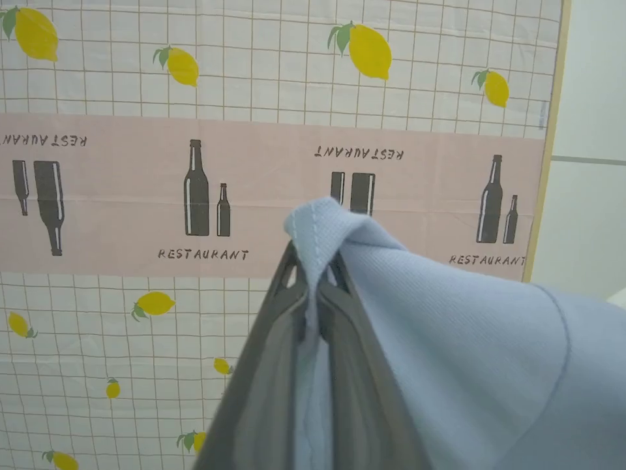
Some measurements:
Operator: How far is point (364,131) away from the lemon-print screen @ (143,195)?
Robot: 40.1 centimeters
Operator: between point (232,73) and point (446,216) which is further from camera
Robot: point (446,216)
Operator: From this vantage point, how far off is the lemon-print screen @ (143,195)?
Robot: 54.3 centimeters
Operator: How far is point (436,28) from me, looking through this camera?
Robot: 53.4 centimeters
